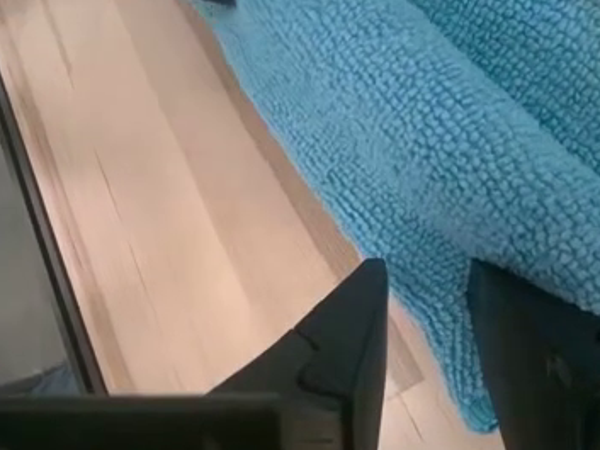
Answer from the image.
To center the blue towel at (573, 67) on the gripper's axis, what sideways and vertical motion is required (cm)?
2.6 cm right, 4.0 cm up
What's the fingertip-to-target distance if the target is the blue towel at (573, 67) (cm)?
approximately 4.8 cm
